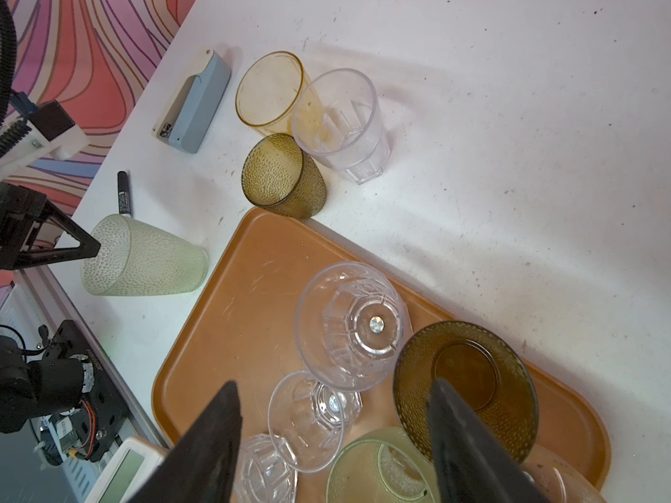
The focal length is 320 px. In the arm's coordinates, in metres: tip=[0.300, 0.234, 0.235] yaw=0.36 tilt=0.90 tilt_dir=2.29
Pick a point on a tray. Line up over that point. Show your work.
Tray: pixel (233, 342)
Where the gripper would land: (404, 369)
Gap right in the image ≈ -0.210 m
Gap up in the image ≈ 0.017 m
Image right, in the arm's axes = (cos(yaw), sin(yaw)) = (cos(0.36), sin(0.36)) = (0.936, 0.352)
Image up, in the arm's axes = (-sin(yaw), cos(yaw)) = (-0.352, 0.936)
Move = gap right × image right + gap up × image up = -0.210 × (0.936, 0.352) + 0.017 × (-0.352, 0.936) = (-0.203, -0.058) m
Target = tip + move = (0.300, 0.234) + (-0.203, -0.058) = (0.097, 0.176) m
Length of the move = √((-0.203)² + (-0.058)²) = 0.211 m
Already lined up (within 0.02 m)? 0.211 ≥ 0.02, so no
